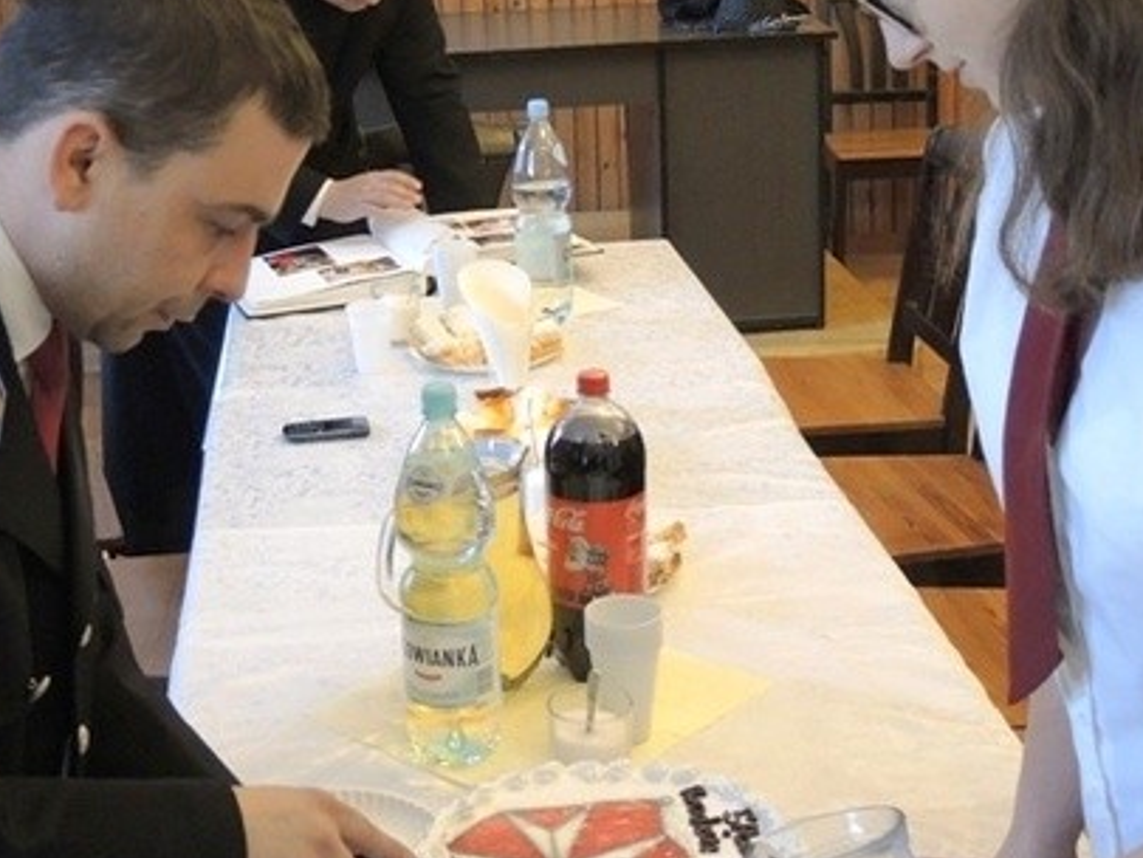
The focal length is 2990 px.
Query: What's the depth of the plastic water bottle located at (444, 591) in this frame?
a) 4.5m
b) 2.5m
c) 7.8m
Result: b
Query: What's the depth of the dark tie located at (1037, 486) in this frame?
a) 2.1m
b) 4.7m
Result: a
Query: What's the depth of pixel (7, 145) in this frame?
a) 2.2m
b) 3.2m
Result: a
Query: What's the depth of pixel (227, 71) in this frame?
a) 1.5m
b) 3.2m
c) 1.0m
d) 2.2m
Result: d
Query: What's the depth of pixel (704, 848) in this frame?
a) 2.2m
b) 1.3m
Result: a
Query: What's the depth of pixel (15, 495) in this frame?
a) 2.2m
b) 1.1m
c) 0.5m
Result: a
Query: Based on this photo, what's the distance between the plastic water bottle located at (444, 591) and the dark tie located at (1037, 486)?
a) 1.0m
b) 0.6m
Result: b
